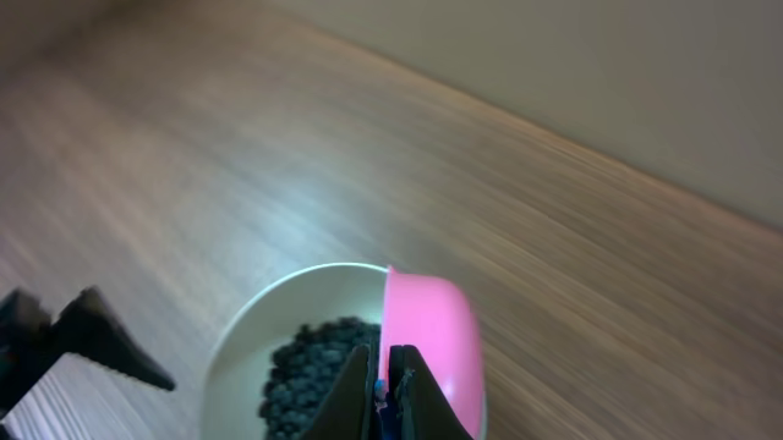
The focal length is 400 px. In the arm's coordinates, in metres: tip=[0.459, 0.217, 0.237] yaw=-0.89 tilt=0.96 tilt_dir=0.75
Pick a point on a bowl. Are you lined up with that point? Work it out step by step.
Bowl: pixel (327, 292)
Spot straight below the gripper: (422, 423)
Error right in the picture ≈ -0.063 m
Error up in the picture ≈ 0.081 m
Picture right, in the arm's axes = (cos(yaw), sin(yaw)) = (cos(-0.89), sin(-0.89)) = (0.629, -0.777)
Picture up, in the arm's axes = (-sin(yaw), cos(yaw)) = (0.777, 0.629)
Move = error right * picture right + error up * picture up = -0.063 * (0.629, -0.777) + 0.081 * (0.777, 0.629) = (0.023, 0.100) m
New position = tip + move = (0.459, 0.217) + (0.023, 0.100) = (0.482, 0.317) m
Distance to move = sqrt(0.023^2 + 0.100^2) = 0.103 m
Lined up (within 0.02 m)? 0.103 >= 0.02, so no
